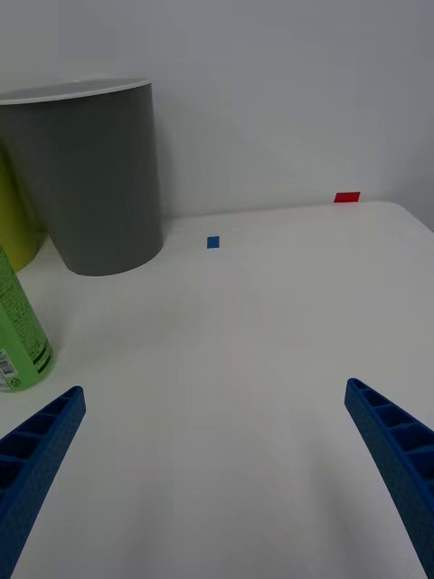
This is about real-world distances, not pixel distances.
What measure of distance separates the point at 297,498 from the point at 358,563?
0.049m

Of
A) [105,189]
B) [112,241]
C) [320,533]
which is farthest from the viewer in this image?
[112,241]

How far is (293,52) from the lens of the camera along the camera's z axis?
0.504m

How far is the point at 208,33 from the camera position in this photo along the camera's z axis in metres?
0.487

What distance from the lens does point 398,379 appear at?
12.67 inches

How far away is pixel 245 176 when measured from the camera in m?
0.612

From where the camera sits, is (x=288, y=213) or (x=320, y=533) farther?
(x=288, y=213)

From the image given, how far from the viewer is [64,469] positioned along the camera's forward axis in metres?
0.276

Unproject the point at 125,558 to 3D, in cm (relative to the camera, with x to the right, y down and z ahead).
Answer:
(-5.6, 17.1, 22.5)

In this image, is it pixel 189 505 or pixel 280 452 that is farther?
pixel 280 452

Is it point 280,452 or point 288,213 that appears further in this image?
point 288,213

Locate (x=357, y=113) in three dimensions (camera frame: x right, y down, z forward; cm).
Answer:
(22.9, -28.3, 55.8)

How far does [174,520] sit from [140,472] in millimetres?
45

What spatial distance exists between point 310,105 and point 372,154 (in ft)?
0.466

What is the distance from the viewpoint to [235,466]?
26.9cm

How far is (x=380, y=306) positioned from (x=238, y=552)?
0.296m

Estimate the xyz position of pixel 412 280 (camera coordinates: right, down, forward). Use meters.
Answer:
(0.250, -0.014, 0.442)

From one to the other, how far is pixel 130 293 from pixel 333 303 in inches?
10.00

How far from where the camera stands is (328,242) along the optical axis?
53.8cm

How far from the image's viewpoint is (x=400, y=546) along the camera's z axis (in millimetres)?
219

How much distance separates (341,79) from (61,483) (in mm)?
615

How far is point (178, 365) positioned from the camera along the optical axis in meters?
0.357

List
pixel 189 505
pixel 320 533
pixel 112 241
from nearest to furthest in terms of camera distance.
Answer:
pixel 320 533 < pixel 189 505 < pixel 112 241
